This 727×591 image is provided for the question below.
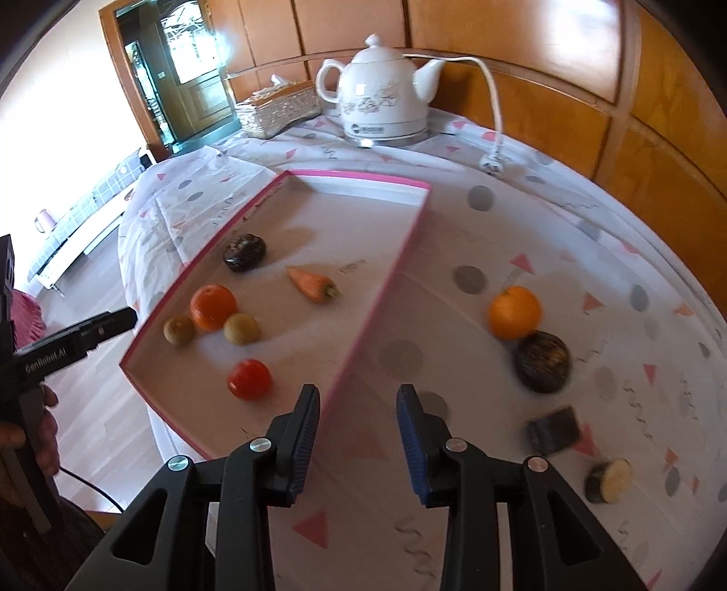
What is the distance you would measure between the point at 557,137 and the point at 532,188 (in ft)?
0.38

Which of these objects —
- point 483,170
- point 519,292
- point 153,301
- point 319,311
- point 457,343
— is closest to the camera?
point 519,292

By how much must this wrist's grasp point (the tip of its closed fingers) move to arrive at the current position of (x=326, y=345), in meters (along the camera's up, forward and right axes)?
(0.016, 0.073, -0.024)

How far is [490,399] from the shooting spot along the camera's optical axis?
0.17 m

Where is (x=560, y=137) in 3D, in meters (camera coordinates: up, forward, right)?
(0.267, 0.266, 0.301)

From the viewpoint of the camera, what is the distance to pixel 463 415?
0.547 ft

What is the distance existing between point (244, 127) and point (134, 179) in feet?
5.76

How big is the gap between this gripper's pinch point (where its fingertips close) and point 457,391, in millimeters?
83

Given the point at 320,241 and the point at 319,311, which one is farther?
the point at 320,241

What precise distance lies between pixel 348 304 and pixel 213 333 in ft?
0.40

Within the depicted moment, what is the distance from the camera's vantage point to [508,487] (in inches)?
2.39

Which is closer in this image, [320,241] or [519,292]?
[519,292]

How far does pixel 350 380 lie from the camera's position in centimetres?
18.7

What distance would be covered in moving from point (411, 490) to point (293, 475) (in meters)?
0.11

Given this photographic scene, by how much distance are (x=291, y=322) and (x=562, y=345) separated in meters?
0.21

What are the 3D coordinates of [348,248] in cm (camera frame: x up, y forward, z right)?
(6.4, 25.5, -0.8)

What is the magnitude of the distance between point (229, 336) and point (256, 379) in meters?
0.05

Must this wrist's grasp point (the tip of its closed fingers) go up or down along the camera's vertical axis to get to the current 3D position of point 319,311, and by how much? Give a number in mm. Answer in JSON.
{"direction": "up", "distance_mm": 41}

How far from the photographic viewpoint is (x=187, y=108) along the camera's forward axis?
2592 millimetres

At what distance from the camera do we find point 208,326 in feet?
0.66

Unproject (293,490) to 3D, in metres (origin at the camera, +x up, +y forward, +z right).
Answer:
(-0.049, 0.066, -0.018)

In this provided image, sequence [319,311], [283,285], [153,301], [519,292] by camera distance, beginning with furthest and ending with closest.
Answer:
1. [153,301]
2. [283,285]
3. [319,311]
4. [519,292]

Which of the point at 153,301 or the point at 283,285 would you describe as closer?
the point at 283,285

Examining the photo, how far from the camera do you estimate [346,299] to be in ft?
0.73

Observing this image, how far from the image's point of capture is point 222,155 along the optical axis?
491 millimetres

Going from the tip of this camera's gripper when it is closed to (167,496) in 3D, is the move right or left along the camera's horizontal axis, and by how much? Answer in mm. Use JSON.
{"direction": "left", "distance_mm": 51}

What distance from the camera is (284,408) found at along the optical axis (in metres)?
0.18
